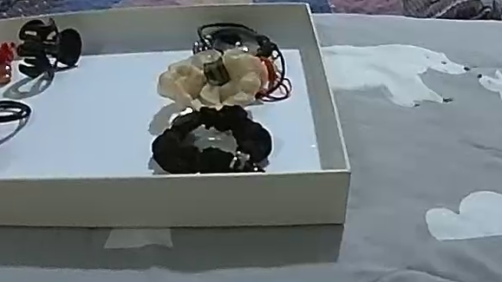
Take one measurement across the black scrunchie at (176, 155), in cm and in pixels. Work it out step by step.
Real span ≈ 7.0 cm
Edge pixels: (153, 142), (271, 137)
Apparent span = sqrt((271 - 153)^2 + (142 - 137)^2) = 118 px
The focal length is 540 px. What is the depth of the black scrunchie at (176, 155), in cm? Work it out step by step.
Depth = focal length * real span / apparent span = 540 * 7.0 / 118 = 32.0 cm
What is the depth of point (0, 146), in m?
0.327
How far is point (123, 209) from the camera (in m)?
0.260
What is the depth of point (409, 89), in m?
0.389
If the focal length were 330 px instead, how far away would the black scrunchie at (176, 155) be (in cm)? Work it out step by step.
Depth = focal length * real span / apparent span = 330 * 7.0 / 118 = 19.6 cm
